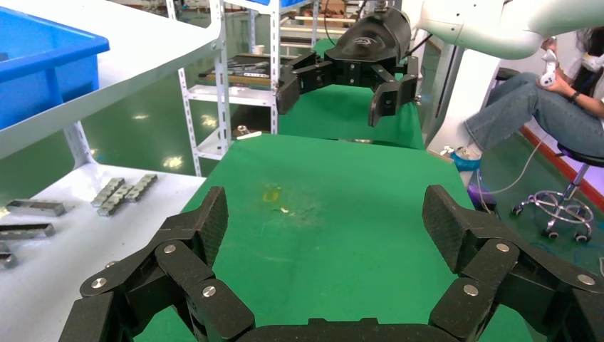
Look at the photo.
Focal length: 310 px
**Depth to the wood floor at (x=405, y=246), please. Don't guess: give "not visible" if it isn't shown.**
not visible

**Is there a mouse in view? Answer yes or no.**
no

